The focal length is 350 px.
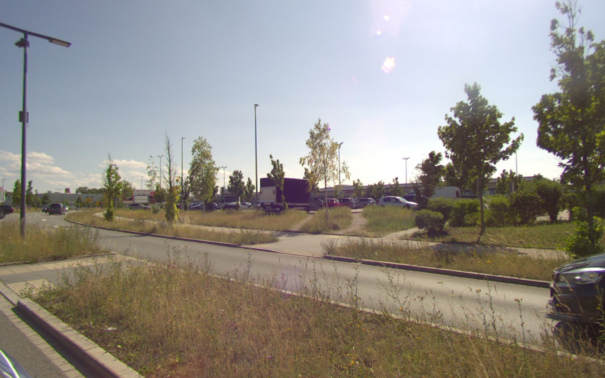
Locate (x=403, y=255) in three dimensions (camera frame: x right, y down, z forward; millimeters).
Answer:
(2688, 1744, 9445)

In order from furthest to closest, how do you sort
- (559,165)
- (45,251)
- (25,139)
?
(25,139)
(45,251)
(559,165)

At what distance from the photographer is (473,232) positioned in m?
15.2

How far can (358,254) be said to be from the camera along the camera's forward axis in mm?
10592

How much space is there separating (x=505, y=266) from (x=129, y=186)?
57.1 m

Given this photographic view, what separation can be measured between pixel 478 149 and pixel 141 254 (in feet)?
45.2

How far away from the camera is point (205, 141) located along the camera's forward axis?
1199 inches

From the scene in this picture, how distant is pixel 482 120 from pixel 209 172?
69.1 ft

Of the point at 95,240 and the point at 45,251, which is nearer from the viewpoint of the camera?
the point at 45,251

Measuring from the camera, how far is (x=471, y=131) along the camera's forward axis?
48.8 feet

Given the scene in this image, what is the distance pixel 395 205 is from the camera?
3370 cm

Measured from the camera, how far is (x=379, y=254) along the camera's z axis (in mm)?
10259

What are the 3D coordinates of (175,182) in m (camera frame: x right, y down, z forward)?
(-7.25, -0.34, 19.61)

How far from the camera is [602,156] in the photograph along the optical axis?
25.1 feet

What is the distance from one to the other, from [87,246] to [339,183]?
14466 millimetres

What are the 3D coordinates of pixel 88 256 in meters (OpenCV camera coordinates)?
(-5.79, 1.77, 9.20)

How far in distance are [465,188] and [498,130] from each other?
26.9m

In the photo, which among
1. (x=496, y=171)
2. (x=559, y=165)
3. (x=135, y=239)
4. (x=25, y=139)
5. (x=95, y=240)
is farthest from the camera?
(x=135, y=239)

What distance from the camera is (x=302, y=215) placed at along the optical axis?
28.3m

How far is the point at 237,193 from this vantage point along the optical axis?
1416 inches

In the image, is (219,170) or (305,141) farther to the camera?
(219,170)

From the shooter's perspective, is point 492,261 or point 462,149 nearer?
point 492,261

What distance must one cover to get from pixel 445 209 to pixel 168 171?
14.5 m
